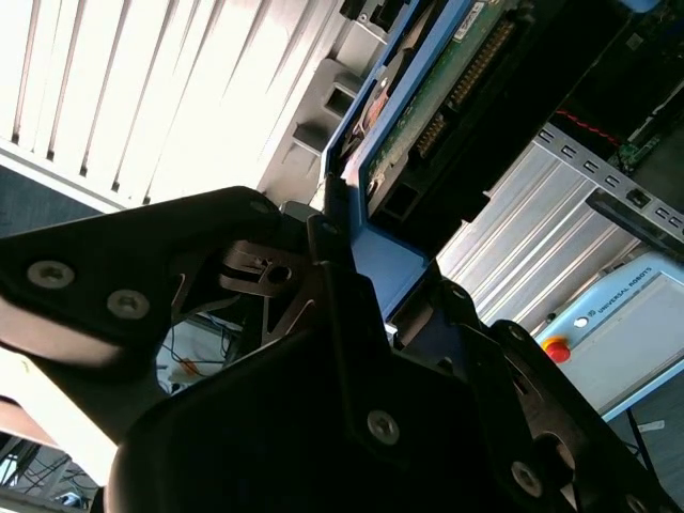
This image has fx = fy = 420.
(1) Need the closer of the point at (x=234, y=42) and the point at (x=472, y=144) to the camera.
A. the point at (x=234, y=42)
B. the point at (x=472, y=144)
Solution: B
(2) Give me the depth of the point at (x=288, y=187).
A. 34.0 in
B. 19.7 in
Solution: B
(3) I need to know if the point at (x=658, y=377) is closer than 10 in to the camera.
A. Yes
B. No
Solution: B
